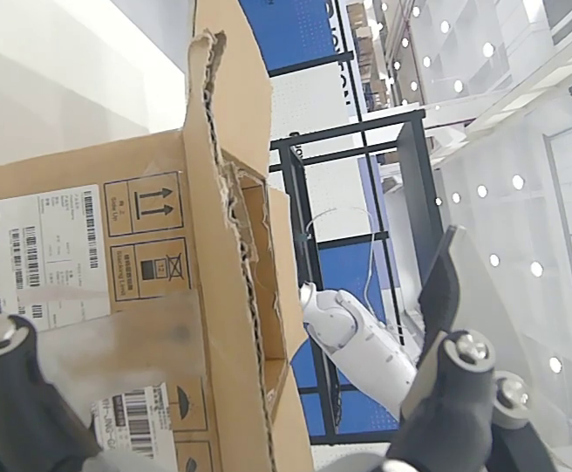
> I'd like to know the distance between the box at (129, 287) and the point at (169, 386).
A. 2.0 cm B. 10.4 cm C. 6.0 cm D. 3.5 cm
C
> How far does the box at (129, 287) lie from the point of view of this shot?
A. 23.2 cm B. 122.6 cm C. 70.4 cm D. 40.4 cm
A
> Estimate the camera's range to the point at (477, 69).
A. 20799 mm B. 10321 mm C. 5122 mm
C
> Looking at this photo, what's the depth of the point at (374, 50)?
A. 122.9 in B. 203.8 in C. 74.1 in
B
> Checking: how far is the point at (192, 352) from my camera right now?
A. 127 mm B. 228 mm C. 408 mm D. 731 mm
B
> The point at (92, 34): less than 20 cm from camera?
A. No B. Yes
A
